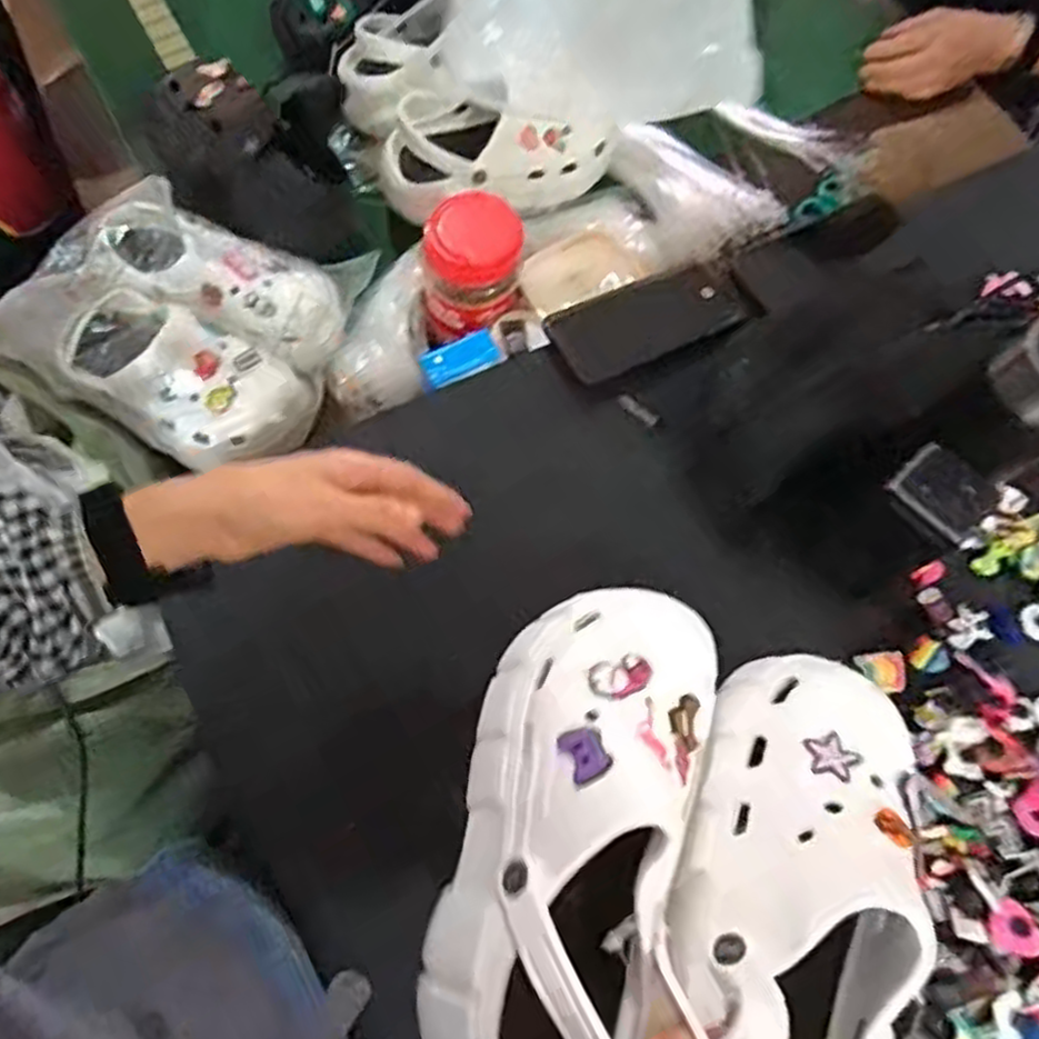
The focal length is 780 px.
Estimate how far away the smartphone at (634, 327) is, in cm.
66.4
